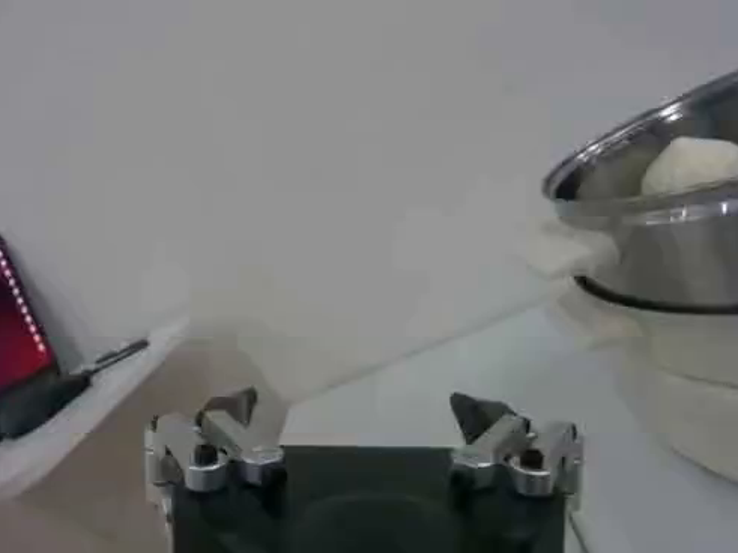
Is the distance from the camera to the surface at 531,341 smaller than the distance from the camera to the surface at 713,441?
A. No
B. Yes
A. No
Is the distance from the camera to the surface at 80,145 smaller than the distance from the camera to the surface at 690,432?
A. Yes
B. No
B. No
Is the distance from the camera to the surface at 166,114 smaller than the distance from the camera to the surface at 15,438?
A. Yes
B. No
B. No
